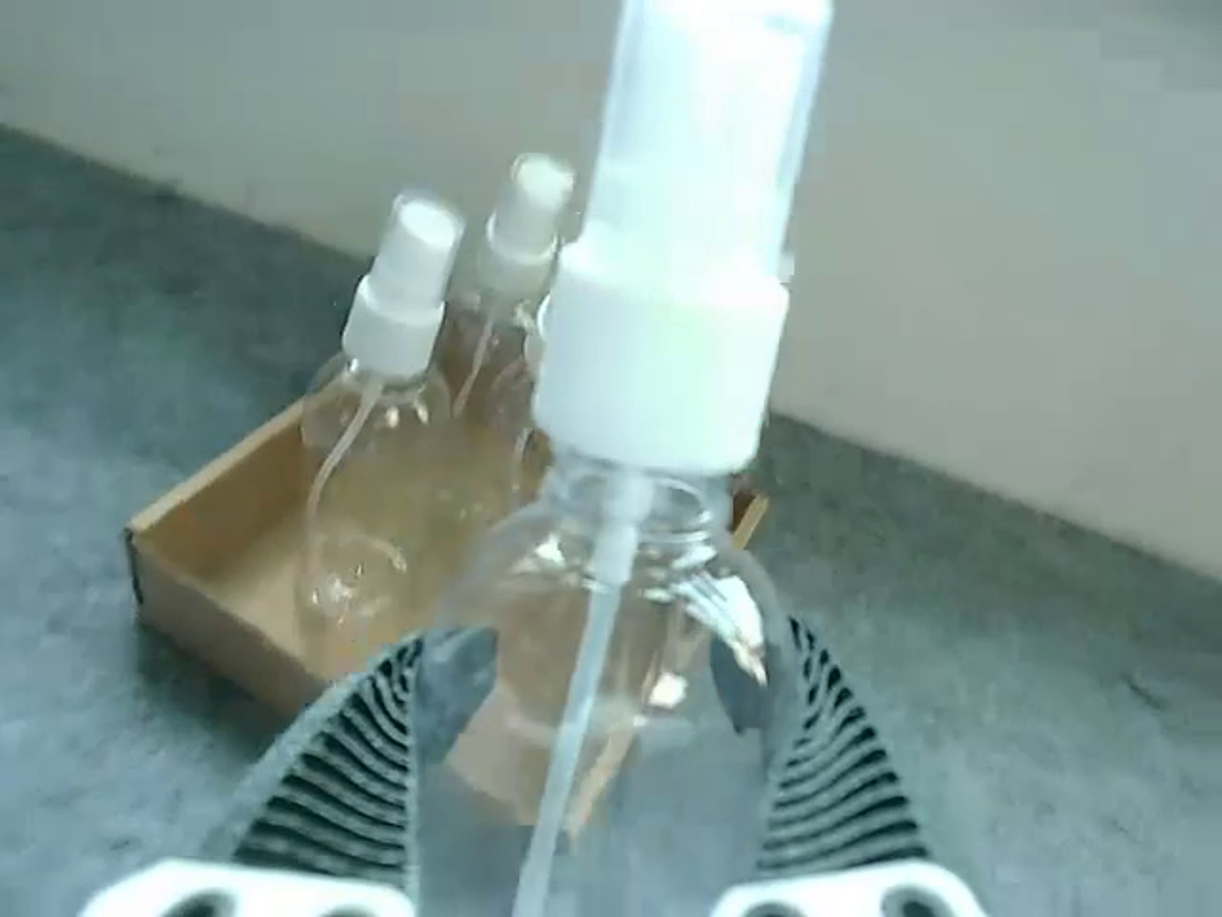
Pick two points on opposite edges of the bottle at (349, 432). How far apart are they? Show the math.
True span ≈ 3.9 cm
Edge pixels: (302, 423), (429, 448)
Apparent span = √((429 − 302)² + (448 − 423)²) = 129 px
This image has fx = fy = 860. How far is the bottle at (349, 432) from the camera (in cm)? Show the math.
Distance from the camera = focal length × true span ÷ apparent span = 860 × 3.9 ÷ 129 = 26.0 cm
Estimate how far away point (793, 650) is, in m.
0.11
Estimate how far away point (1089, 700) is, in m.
0.36
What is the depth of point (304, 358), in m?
0.37
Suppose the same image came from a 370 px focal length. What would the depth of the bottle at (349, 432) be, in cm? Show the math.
Distance from the camera = focal length × true span ÷ apparent span = 370 × 3.9 ÷ 129 = 11.2 cm
